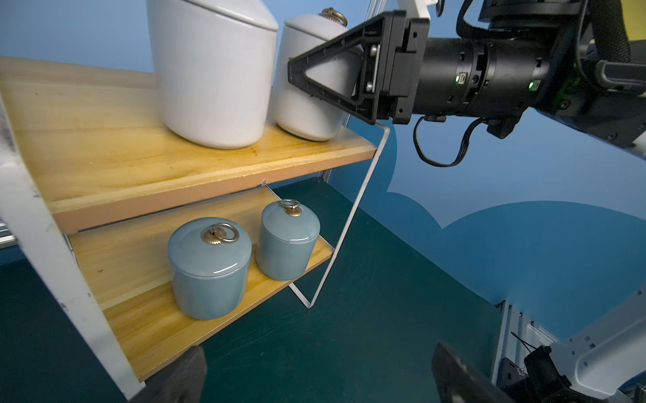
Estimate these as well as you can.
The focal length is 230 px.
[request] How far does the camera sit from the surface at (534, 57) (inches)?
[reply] 6.7 in
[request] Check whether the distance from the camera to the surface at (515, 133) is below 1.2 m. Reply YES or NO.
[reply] YES
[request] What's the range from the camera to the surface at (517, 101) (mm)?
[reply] 178 mm
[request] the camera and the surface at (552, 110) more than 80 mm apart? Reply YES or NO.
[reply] YES
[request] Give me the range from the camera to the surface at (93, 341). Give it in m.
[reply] 0.127 m
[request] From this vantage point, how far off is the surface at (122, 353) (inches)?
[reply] 5.8 in
